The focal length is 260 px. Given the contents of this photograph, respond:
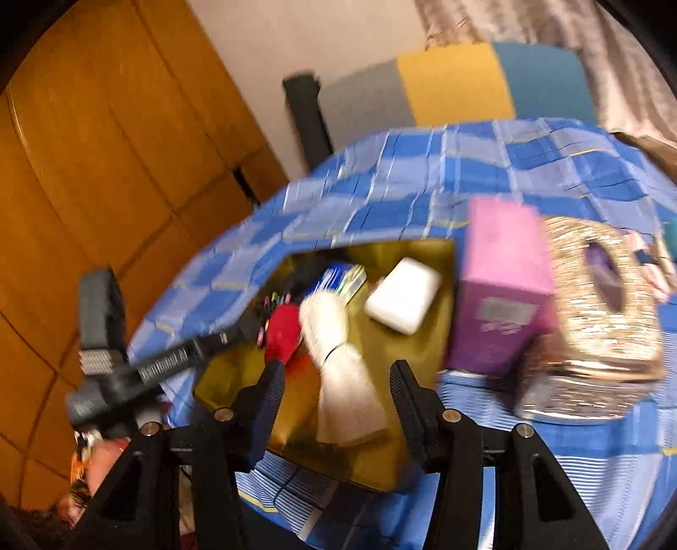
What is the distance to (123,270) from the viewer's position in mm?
692

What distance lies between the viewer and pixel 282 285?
41.1 cm

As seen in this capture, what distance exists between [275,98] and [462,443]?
1568 mm

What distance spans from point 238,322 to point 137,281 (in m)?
0.85

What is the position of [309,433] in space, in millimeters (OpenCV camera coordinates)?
(-28, 141, 240)

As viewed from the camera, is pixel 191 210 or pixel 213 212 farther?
pixel 213 212

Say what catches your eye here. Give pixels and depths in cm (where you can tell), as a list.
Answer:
- black band (331, 351)
- purple box (504, 288): 12.7 cm
- gold tray (372, 457): 18.9 cm
- blue tissue pack (343, 275): 34.4 cm
- glittery gold box (597, 317)

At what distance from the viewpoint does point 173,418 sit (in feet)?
1.12

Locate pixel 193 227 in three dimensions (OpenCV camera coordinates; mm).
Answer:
(-609, -289, 963)

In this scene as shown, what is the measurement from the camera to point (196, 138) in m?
0.92

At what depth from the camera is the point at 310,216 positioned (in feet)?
1.99

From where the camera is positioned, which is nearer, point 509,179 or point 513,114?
point 509,179

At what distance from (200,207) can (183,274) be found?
1.213 ft

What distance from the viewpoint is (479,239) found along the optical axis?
0.496ft

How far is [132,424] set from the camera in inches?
4.46

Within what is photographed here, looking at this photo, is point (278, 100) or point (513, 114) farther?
point (278, 100)

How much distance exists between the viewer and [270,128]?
49.47 inches

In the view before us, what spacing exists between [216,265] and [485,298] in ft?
2.34
